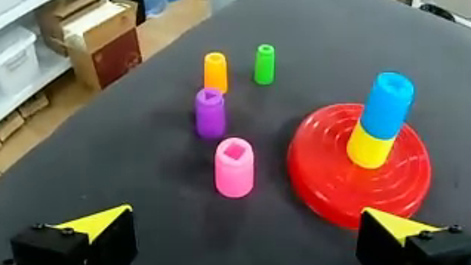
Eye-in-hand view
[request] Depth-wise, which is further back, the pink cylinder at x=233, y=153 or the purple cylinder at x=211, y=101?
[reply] That's the purple cylinder.
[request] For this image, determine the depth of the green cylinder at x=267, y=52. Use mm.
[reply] 440 mm, roughly.
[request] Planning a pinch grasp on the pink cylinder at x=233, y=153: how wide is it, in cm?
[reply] Roughly 3.7 cm.
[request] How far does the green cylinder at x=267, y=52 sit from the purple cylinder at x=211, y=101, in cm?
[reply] Somewhere around 12.8 cm.
